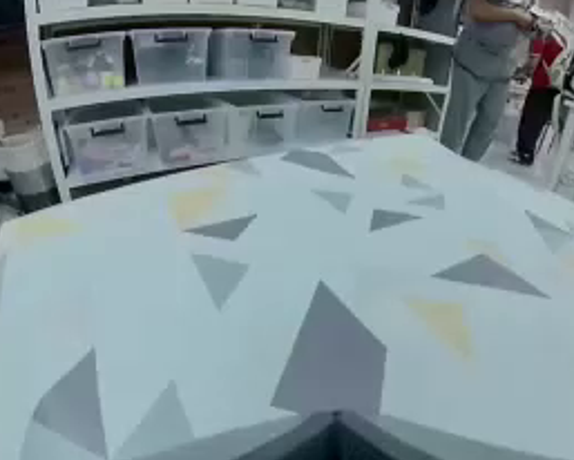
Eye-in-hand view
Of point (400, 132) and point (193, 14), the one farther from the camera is point (400, 132).
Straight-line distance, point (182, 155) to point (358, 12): 1.57 metres.
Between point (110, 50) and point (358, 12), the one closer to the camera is point (110, 50).
